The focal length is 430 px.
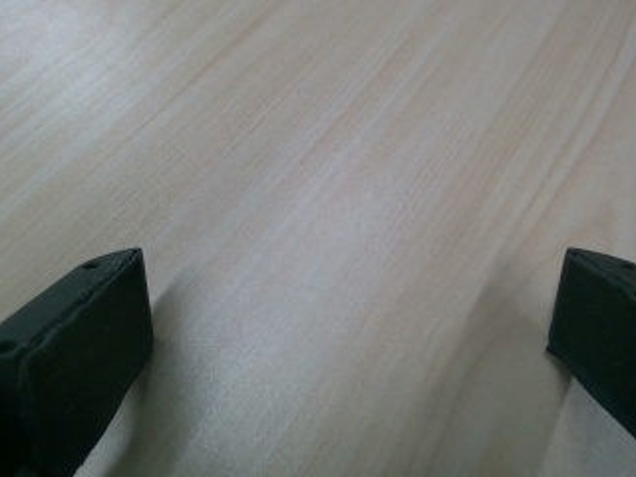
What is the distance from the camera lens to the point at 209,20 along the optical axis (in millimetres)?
151

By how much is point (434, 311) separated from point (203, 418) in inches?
2.30

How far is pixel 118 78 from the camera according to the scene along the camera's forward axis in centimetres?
13.7

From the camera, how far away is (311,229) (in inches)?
4.51

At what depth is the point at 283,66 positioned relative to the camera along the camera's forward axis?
0.141 metres

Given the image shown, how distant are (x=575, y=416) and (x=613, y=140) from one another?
0.273 feet

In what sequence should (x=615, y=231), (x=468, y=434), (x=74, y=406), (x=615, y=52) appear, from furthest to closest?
1. (x=615, y=52)
2. (x=615, y=231)
3. (x=468, y=434)
4. (x=74, y=406)

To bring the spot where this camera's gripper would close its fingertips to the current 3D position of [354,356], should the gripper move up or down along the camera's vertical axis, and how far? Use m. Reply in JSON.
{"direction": "down", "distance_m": 0.020}

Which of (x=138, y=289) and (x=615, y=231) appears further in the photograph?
(x=615, y=231)

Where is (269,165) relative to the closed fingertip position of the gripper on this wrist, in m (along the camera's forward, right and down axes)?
(0.010, -0.021, -0.028)

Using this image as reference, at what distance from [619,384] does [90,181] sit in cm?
12.8

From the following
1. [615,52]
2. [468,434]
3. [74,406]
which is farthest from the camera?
[615,52]

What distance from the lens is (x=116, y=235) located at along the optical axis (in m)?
0.112

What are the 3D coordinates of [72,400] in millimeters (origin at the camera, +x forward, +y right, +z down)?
(64, -37, 25)

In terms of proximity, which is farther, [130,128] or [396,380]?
[130,128]

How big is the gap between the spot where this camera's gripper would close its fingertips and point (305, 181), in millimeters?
27

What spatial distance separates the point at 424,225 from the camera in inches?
4.55

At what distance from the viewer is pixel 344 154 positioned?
126mm

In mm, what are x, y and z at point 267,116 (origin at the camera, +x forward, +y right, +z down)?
(132, -16, -37)

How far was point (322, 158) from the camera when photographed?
12.5 cm

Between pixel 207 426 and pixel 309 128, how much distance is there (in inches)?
3.37

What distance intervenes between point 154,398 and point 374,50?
0.407ft

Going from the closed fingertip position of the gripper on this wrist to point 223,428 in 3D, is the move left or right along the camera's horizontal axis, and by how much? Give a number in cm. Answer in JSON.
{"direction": "left", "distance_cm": 2.7}

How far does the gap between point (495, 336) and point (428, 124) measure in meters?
0.065

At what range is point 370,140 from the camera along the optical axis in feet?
0.421

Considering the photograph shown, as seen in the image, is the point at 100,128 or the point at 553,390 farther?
the point at 100,128

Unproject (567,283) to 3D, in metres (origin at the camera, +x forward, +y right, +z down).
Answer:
(0.078, 0.044, 0.008)
